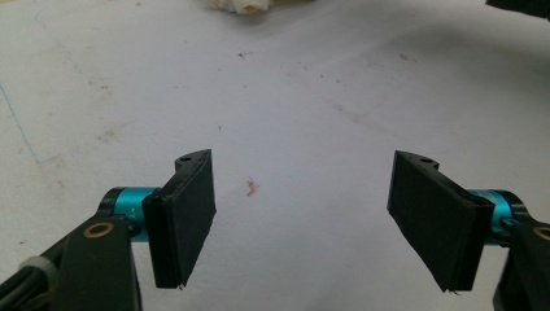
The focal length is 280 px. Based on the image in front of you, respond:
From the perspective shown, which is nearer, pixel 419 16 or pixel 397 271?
pixel 397 271

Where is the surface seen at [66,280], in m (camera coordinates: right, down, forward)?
(-0.038, 0.023, 0.052)

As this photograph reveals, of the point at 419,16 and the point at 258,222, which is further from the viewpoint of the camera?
the point at 419,16

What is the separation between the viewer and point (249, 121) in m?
0.203

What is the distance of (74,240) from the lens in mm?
62

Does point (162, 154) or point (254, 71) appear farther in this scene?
point (254, 71)

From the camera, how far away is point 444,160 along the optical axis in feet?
0.605

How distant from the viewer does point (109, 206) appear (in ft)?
0.252

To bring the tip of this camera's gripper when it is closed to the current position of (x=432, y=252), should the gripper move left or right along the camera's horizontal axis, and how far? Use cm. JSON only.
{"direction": "right", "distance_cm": 3.5}

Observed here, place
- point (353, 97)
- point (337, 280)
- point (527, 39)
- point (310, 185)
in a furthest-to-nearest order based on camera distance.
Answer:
point (527, 39) > point (353, 97) > point (310, 185) > point (337, 280)

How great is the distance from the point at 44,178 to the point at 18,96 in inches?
3.68

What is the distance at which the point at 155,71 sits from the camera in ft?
0.774

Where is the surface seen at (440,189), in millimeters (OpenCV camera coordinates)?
(45, 9, 77)

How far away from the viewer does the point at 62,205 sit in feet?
0.525

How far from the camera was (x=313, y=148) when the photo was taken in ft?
0.618

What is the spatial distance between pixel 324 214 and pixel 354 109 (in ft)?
0.300

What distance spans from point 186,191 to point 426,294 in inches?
4.99

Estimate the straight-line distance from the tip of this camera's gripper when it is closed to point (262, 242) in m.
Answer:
0.055

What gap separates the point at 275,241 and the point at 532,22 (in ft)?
1.189

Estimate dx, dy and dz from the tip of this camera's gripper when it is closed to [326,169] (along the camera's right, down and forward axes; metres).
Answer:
(0.023, 0.001, 0.065)

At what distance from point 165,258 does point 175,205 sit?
0.57 inches

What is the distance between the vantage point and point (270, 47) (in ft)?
0.858

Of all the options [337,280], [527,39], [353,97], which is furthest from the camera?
[527,39]

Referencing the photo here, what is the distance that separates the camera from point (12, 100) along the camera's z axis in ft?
0.698

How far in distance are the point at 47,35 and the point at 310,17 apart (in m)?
0.259

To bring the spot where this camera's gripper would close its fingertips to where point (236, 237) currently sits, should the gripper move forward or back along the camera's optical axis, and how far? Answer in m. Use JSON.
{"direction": "forward", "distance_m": 0.037}

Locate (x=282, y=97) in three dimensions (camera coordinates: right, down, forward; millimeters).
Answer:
(5, -45, 218)
